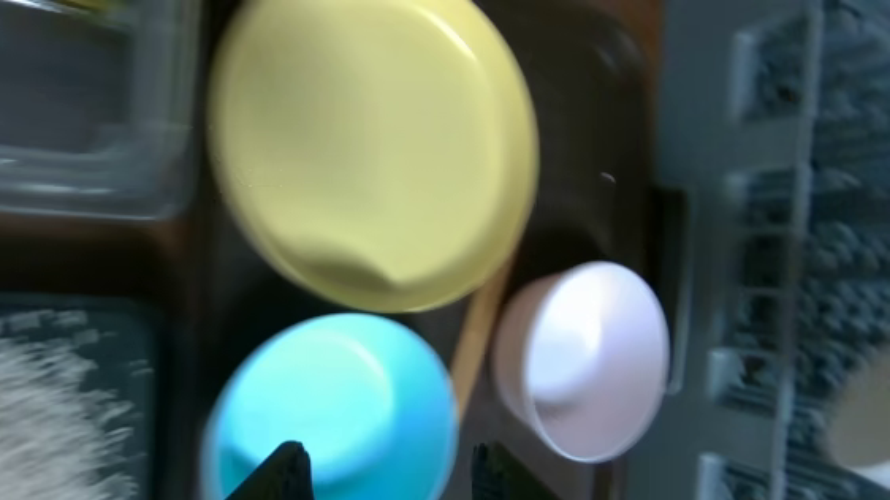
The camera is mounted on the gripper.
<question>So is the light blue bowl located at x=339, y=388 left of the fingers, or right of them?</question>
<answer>left</answer>
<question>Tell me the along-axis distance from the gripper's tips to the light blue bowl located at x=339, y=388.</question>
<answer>156 millimeters</answer>
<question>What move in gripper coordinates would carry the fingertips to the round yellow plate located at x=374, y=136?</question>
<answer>left by 7 millimeters, up by 21 millimeters and forward by 222 millimeters</answer>
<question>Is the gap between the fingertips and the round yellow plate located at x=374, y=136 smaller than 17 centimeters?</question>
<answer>nope</answer>
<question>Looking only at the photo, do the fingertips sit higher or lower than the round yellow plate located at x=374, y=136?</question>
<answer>lower</answer>
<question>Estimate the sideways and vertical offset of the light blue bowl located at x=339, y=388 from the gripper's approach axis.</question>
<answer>left by 25 millimeters and down by 100 millimeters</answer>
